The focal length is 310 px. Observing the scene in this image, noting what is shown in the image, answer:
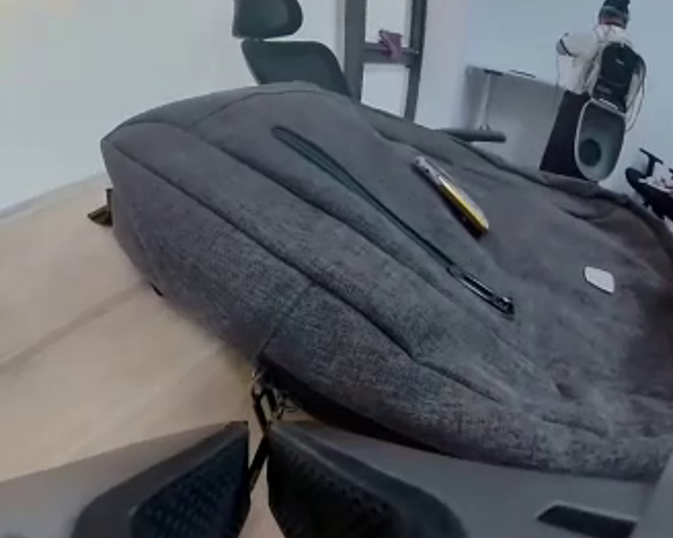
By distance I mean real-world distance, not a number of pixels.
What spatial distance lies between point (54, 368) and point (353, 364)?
167 millimetres

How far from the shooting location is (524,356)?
0.135 m

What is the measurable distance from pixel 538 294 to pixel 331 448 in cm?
16.3

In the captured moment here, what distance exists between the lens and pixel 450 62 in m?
1.847

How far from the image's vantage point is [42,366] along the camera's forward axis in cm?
12.2

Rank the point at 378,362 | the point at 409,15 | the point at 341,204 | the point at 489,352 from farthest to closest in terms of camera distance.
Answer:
the point at 409,15
the point at 341,204
the point at 489,352
the point at 378,362

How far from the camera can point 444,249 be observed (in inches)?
6.94

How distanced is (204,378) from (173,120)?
15.6 cm

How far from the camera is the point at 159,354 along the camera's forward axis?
0.150 metres

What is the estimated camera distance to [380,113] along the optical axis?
0.347 metres

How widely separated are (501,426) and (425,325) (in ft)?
0.136

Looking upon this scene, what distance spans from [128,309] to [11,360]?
8.5cm

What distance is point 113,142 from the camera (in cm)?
15.2

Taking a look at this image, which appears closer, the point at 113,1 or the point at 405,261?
the point at 405,261

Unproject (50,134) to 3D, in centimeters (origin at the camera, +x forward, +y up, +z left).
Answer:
(46.9, 31.6, 61.5)

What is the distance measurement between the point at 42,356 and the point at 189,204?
13.5 cm

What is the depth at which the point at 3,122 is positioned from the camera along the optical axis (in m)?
0.366

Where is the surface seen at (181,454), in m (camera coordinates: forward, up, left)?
(0.069, -0.051, 0.039)

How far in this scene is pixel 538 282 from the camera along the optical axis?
192 millimetres

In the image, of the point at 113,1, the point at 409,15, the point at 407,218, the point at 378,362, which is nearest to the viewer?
the point at 378,362

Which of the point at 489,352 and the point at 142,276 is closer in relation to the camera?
the point at 489,352

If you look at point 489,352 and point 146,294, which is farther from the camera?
point 146,294

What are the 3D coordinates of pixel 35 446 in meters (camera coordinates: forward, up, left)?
(0.090, -0.088, 0.136)
